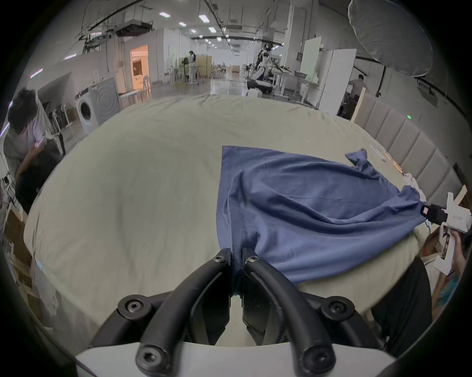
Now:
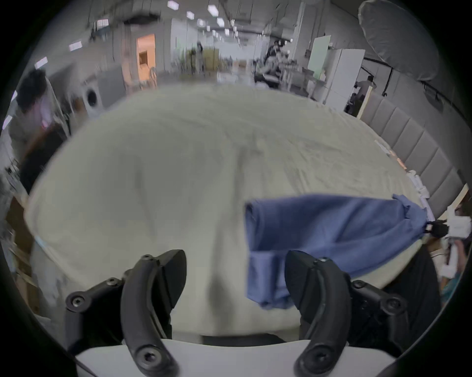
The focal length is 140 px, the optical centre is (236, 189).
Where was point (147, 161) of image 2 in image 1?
[129, 198]
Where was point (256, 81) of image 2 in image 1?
[249, 87]
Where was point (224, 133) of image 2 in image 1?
[203, 162]
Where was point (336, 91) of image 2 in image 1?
[329, 93]
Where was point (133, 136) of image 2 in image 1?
[117, 165]
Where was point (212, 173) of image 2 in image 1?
[187, 212]
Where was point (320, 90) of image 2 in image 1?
[314, 92]
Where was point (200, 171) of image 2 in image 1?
[176, 210]
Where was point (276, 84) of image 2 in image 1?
[269, 88]
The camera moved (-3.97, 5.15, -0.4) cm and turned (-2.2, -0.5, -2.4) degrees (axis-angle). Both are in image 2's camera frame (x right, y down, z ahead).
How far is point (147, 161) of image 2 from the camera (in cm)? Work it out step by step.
Match in image 1: (129, 198)
Lens distortion: too large to triangulate
Depth ≈ 22.6 cm
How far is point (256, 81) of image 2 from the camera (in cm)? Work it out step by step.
Match in image 1: (249, 87)
Lens distortion: too large to triangulate
Depth ≈ 302.7 cm
